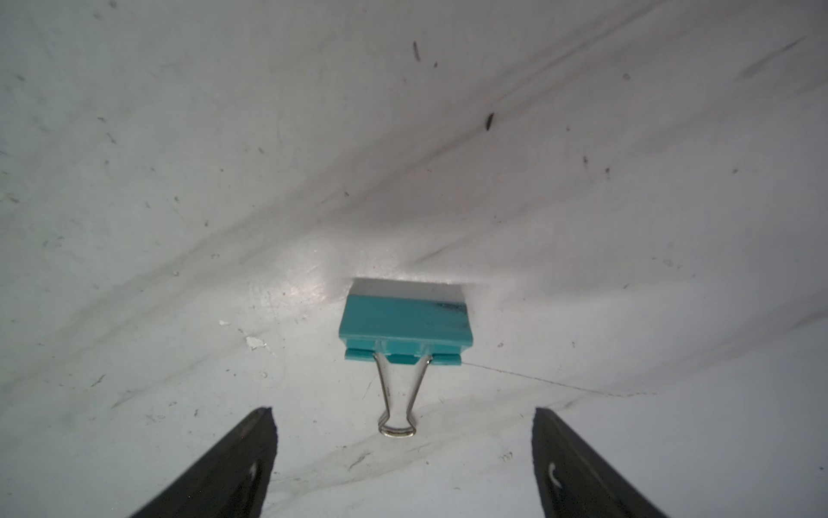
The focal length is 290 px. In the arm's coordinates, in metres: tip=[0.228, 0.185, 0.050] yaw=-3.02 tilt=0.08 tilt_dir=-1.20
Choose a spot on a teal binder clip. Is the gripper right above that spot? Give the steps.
Teal binder clip: at (406, 331)
Going straight down, the gripper lands at: (407, 354)
Gap right in the image ≈ -0.001 m
Gap up in the image ≈ 0.016 m
Image right, in the arm's axes = (cos(yaw), sin(yaw)) = (cos(-3.02), sin(-3.02)) = (-0.993, -0.121)
Image up, in the arm's axes = (-sin(yaw), cos(yaw)) = (0.121, -0.993)
Move = gap right × image right + gap up × image up = -0.001 × (-0.993, -0.121) + 0.016 × (0.121, -0.993) = (0.003, -0.016) m
New position = tip + move = (0.228, 0.185) + (0.003, -0.016) = (0.231, 0.169) m
Distance to move = √(0.003² + (-0.016)²) = 0.016 m
Lined up (within 0.02 m)? 0.016 < 0.02, so yes
